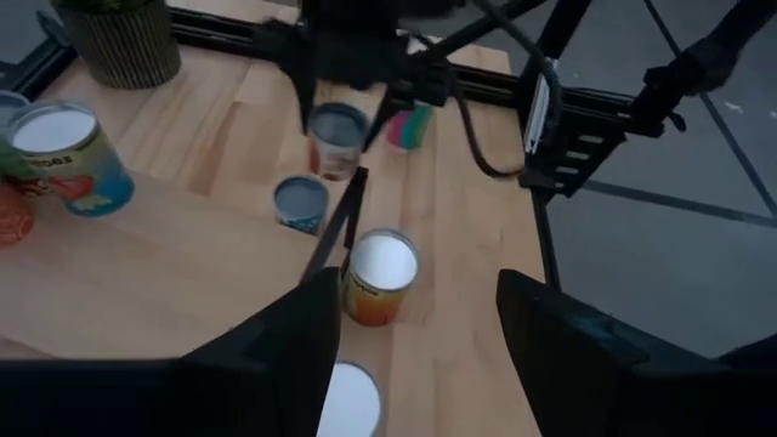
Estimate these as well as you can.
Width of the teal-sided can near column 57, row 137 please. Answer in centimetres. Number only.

6.8

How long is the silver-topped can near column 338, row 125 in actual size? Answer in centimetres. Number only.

8.0

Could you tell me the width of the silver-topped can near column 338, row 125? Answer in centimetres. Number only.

5.3

